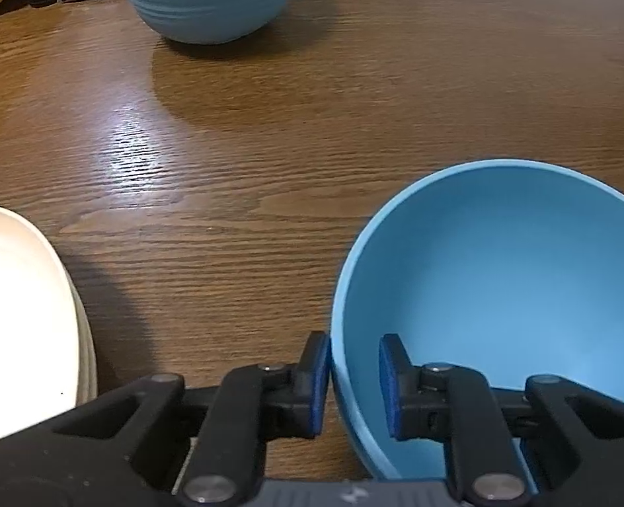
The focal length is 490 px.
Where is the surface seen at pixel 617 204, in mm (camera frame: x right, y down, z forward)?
(125, -19, 173)

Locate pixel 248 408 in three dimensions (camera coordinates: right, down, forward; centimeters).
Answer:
(-1.2, 2.8, 8.7)

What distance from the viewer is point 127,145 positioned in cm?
31.7

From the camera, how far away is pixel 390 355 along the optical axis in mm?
124

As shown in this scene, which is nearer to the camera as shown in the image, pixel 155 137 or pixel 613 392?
pixel 613 392

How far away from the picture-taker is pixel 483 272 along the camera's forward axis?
204mm

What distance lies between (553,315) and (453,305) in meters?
0.05

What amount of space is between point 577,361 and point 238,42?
13.53 inches

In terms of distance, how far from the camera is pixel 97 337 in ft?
0.79

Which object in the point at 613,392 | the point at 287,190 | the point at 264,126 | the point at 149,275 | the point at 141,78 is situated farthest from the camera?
the point at 141,78

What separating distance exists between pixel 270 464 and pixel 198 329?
0.08m

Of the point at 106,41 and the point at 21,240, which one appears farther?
the point at 106,41

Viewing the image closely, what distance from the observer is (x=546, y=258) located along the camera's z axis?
0.20m

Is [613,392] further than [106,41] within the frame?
No

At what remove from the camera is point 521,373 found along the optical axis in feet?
0.65

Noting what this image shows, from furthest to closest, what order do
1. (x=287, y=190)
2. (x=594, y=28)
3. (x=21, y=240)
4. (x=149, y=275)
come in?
(x=594, y=28), (x=287, y=190), (x=149, y=275), (x=21, y=240)

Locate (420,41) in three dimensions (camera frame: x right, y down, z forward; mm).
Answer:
(91, -180, 387)

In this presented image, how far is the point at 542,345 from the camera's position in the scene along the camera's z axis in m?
0.20

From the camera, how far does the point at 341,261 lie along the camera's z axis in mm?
268

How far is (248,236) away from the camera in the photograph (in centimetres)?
27.7

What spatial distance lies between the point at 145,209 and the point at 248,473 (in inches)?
9.69

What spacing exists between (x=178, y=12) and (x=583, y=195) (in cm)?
28.9
